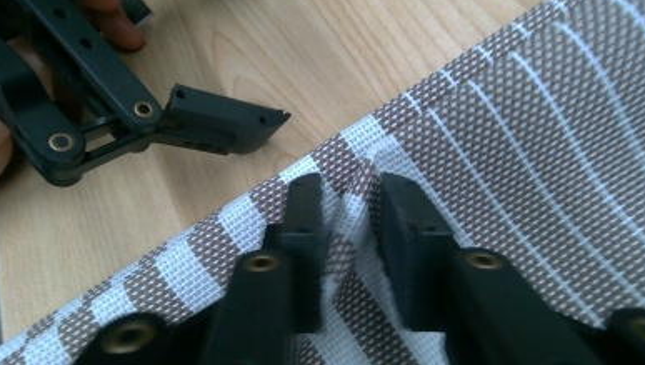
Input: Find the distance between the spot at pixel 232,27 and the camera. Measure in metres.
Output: 0.173 m
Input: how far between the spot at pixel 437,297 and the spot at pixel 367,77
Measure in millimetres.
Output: 101 mm
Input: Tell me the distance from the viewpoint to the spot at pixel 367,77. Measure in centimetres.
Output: 14.7 cm
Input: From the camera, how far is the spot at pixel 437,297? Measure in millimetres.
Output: 69 mm
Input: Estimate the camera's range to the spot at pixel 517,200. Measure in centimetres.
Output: 9.4 cm
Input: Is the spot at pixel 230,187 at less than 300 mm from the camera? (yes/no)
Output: yes
